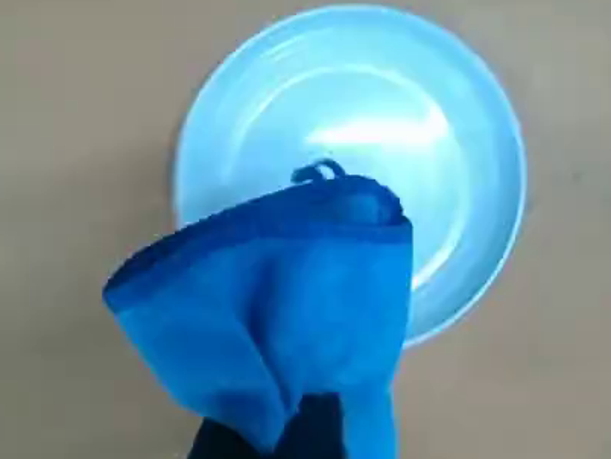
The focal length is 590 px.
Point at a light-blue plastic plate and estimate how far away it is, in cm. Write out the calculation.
Pixel: (367, 88)
Edge pixels: (211, 75), (516, 233)
Size in the image = √((516 - 211)² + (233 - 75)²) = 343 px
Physical size ≈ 19.4 cm
Distance from the camera = focal length × physical size / size in the image = 590 × 19.4 / 343 = 33.4 cm
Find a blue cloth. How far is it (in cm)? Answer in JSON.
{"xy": [272, 303], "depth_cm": 14.2}
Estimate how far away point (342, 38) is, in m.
0.331
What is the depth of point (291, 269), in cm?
14.3
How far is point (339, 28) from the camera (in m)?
0.327
